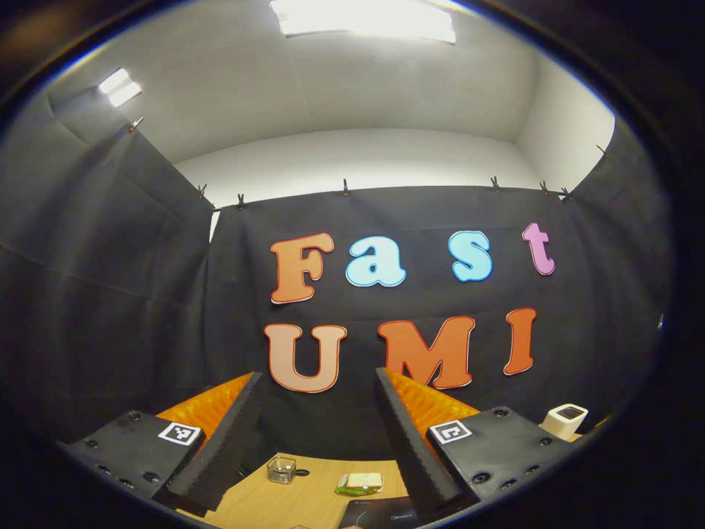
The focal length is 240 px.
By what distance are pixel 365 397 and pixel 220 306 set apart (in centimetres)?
68.5

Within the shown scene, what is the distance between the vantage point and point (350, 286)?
81.1 centimetres

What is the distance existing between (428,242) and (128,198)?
106.5cm

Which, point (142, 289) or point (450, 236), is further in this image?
point (450, 236)

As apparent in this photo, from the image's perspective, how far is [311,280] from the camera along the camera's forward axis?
2.745 ft

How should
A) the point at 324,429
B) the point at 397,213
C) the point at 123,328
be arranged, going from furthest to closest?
the point at 397,213, the point at 324,429, the point at 123,328

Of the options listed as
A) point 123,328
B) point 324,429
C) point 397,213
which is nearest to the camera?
point 123,328

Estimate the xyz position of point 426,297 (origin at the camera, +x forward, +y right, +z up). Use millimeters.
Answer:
(762, 252, -123)

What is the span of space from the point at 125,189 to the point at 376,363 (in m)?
1.06

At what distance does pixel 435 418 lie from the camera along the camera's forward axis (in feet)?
0.27

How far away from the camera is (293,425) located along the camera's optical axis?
0.65m

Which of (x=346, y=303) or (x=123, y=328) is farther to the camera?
(x=346, y=303)

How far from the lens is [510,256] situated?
0.79 m

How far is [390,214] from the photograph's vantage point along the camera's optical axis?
92.1 centimetres

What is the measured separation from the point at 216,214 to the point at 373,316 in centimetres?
97.6

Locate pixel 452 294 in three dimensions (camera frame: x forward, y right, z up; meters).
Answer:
(0.753, 0.348, -0.116)

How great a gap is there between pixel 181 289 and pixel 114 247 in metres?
0.34

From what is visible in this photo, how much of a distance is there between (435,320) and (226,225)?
40.02 inches

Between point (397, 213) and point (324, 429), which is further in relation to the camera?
point (397, 213)

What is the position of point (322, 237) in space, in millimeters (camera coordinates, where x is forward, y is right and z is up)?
(907, -118, 119)

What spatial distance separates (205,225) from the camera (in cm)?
94.2

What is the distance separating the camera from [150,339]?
0.49 metres

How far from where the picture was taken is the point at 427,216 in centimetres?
90.2
